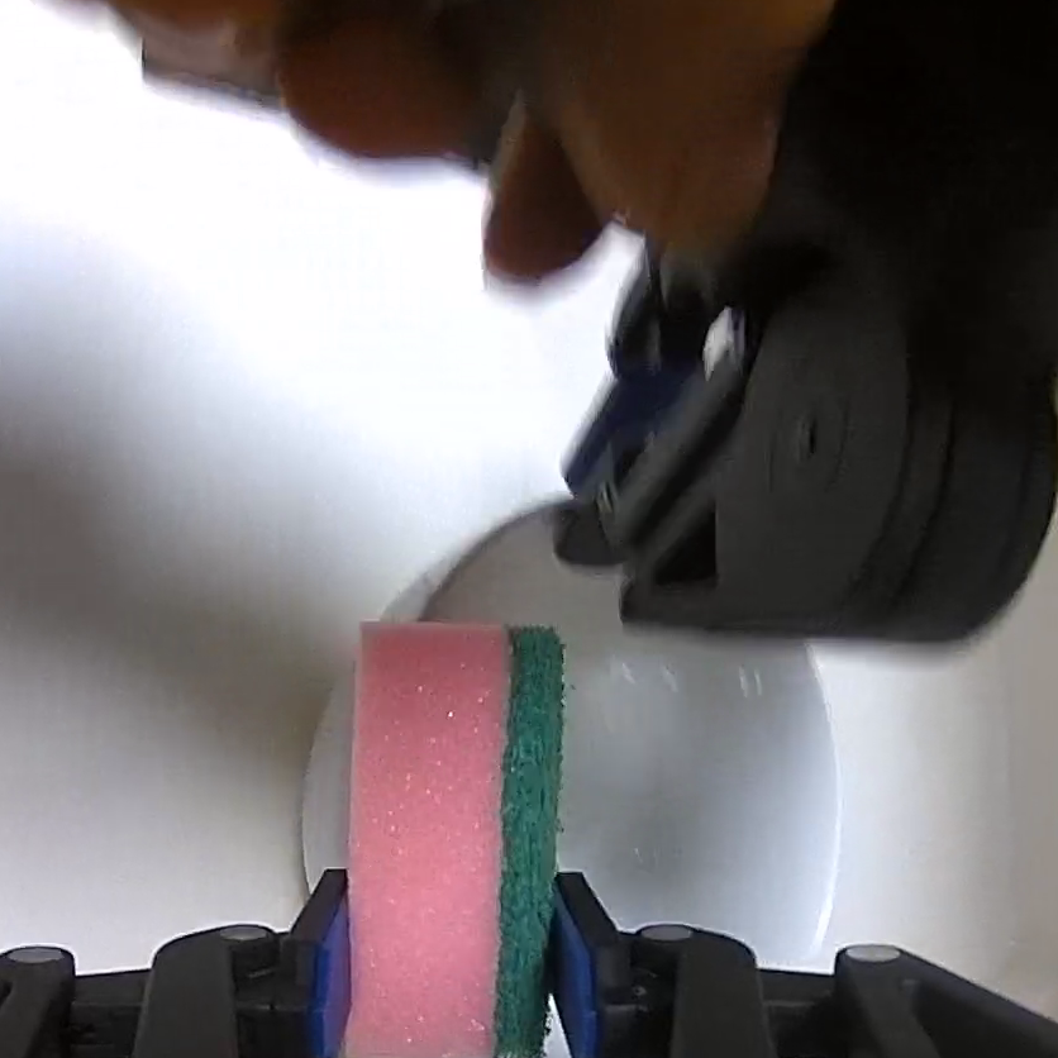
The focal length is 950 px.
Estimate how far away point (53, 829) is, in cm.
15.6
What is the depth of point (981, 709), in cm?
36.0
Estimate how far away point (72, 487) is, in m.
0.164
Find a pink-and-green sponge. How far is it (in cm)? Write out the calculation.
Position in the image: (457, 846)
Edge pixels: (347, 839), (557, 847)
Size in pixels = sqrt((557 - 347)^2 + (847 - 839)^2) = 210 px
True size: about 2.8 cm
Depth = focal length * true size / size in pixels = 950 * 2.8 / 210 = 12.7 cm
